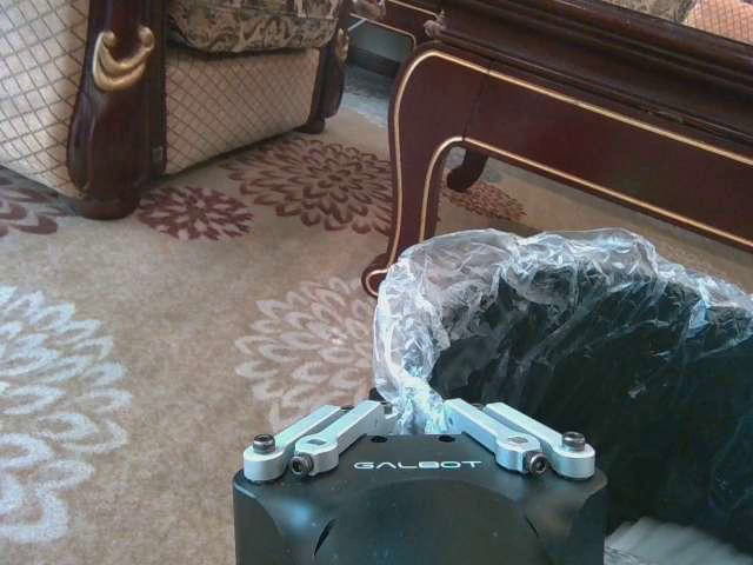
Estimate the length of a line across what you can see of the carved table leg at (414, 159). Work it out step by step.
True span ≈ 41.3 cm
Opposite edges: (370, 294), (450, 50)
Span in the image = √((450 − 370)² + (294 − 50)²) = 257 px
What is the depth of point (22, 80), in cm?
67.2
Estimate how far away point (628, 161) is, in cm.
60.6
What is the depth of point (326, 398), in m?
0.623
